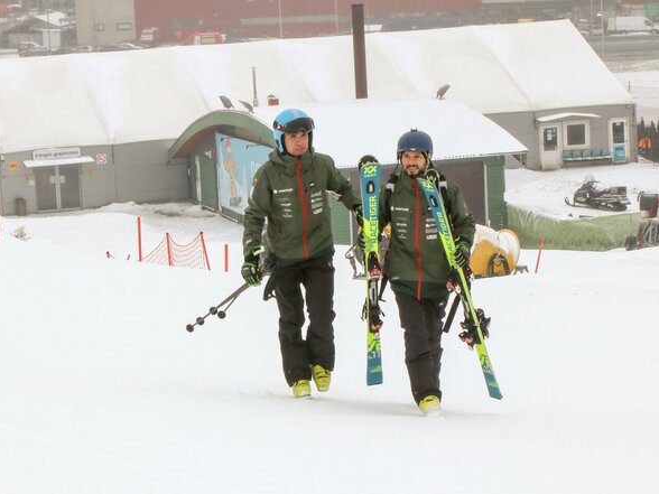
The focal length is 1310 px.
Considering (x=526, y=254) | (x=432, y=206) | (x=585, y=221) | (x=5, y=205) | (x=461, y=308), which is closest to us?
(x=432, y=206)

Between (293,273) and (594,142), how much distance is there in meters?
36.2

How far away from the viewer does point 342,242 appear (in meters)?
29.2

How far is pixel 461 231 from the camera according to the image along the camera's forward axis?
7.15 meters

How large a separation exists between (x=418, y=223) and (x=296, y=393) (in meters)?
1.25

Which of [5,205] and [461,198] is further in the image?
[5,205]

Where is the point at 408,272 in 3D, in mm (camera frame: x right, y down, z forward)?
(434, 142, 7206)

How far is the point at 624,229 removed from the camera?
27.6 meters

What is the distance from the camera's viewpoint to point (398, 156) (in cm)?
715

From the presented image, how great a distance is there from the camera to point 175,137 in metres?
39.5

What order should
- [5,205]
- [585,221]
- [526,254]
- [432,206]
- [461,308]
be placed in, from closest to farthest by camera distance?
[432,206] → [461,308] → [526,254] → [585,221] → [5,205]

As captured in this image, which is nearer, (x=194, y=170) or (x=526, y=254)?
(x=526, y=254)

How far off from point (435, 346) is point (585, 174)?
111 feet

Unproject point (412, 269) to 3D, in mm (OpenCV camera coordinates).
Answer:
(458, 123, 7190)

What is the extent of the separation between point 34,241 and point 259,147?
1446 centimetres

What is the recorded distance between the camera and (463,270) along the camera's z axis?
281 inches

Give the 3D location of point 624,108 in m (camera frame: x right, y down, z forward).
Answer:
(9.61, -4.52, 42.69)

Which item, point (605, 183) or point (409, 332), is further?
point (605, 183)

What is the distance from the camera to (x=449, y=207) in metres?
7.18

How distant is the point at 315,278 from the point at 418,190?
86 centimetres

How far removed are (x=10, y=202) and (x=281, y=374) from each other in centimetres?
3052

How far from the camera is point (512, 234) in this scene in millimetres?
20399

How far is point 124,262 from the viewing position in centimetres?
1476
